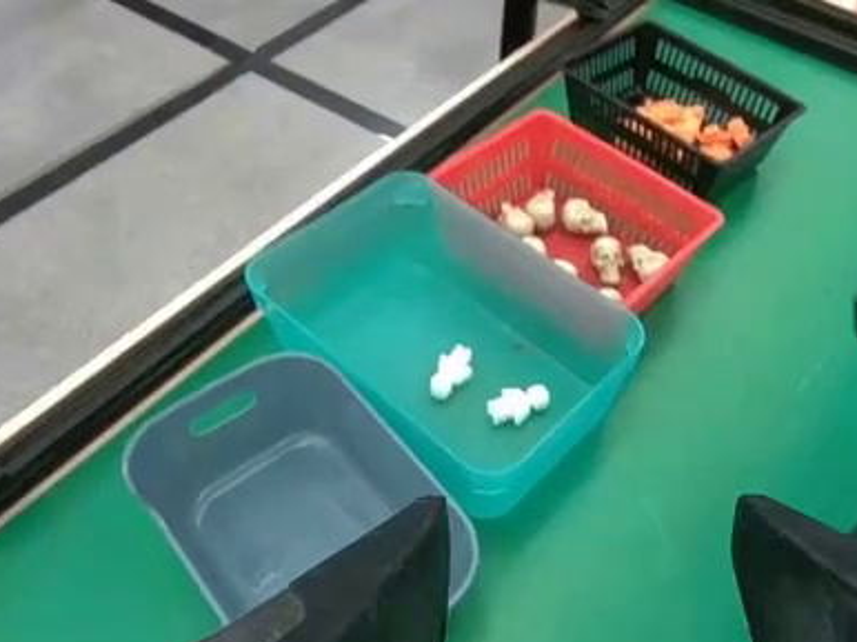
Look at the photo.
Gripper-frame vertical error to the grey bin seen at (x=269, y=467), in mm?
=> The up/down move of the end effector in its own frame that lines it up with the grey bin seen at (x=269, y=467) is 103 mm down.
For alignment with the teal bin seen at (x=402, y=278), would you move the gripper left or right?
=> It's left for the teal bin seen at (x=402, y=278).
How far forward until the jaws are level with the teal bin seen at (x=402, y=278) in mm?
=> The teal bin seen at (x=402, y=278): 361 mm.
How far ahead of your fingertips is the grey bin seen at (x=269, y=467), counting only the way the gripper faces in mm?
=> I'd say 248 mm.
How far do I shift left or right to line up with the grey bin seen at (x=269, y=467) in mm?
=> 146 mm to the left to line up with the grey bin seen at (x=269, y=467).
